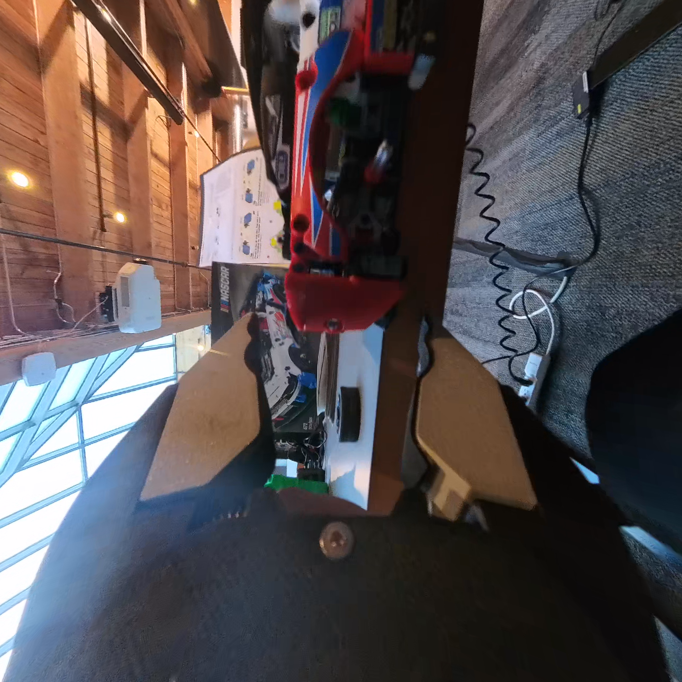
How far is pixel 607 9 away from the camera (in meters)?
0.751

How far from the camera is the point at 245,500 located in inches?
2.76

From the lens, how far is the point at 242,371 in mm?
93

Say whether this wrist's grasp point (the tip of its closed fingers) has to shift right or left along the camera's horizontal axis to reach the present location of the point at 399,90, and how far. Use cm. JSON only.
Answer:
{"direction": "right", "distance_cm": 2.1}

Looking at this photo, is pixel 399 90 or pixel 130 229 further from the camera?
pixel 130 229

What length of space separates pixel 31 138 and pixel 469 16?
4299mm

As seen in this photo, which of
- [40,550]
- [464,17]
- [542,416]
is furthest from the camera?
[40,550]

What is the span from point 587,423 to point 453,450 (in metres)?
0.178

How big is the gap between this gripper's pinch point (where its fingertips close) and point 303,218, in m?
0.056

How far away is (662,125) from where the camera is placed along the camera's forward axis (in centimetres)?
61.5

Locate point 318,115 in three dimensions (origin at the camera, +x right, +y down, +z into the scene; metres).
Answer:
(-0.008, -0.078, 0.099)

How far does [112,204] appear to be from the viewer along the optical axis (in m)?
3.788

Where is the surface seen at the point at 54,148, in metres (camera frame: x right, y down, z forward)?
(-2.871, -1.934, 2.871)

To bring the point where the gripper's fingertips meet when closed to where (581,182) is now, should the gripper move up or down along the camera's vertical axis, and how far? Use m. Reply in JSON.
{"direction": "up", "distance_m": 0.429}

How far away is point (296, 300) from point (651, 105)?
1.021 metres

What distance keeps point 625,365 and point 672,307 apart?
666 mm

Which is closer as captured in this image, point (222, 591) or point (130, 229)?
point (222, 591)

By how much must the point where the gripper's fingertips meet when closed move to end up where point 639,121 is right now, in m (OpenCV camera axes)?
(0.692, -0.493, 0.511)

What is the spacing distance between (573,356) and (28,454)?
23.183 ft

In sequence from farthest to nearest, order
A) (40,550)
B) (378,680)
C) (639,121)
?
(40,550)
(639,121)
(378,680)

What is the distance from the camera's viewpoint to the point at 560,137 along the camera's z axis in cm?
87.8

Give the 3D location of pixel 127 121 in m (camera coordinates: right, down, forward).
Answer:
(-2.955, -3.044, 3.964)

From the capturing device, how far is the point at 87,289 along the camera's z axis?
10.287 feet

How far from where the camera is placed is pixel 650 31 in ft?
2.085

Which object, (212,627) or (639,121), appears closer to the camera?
(212,627)

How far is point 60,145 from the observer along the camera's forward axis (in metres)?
2.880

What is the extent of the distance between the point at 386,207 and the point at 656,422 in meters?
0.167
